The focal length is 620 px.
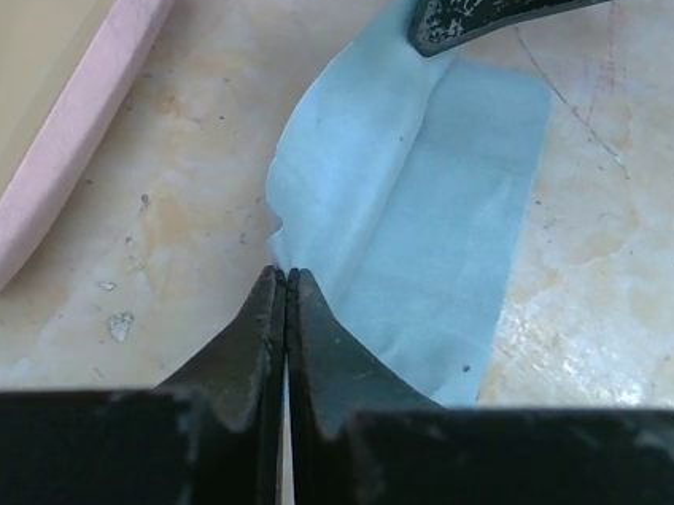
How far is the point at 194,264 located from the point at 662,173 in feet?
0.51

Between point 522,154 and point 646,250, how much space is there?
0.05 meters

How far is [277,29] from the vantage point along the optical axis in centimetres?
23.4

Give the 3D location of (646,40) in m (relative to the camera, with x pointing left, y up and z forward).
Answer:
(-0.111, 0.077, 0.227)

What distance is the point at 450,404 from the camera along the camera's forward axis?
0.606ft

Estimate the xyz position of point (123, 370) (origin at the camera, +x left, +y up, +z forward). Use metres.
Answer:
(0.066, -0.036, 0.189)

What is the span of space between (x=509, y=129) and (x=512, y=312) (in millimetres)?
64

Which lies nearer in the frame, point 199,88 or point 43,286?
point 43,286

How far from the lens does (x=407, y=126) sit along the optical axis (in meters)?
0.18

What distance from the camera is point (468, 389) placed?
18.5cm

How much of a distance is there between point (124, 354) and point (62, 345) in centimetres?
2.1

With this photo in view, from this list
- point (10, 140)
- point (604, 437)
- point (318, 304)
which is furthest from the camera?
point (10, 140)

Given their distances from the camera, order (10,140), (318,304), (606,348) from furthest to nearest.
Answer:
(10,140) → (606,348) → (318,304)

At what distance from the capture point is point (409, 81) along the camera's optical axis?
0.18 m

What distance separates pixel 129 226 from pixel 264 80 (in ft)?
0.24

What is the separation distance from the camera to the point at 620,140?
21.4 centimetres

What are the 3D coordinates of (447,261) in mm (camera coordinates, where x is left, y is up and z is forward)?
(-34, -2, 200)

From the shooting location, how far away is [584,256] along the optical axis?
0.655ft

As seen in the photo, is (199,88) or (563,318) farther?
(199,88)

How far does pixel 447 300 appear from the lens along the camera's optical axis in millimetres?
195

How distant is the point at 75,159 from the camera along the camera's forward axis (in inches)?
6.49

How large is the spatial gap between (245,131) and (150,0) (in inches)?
2.22

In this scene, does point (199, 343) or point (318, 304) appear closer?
point (318, 304)
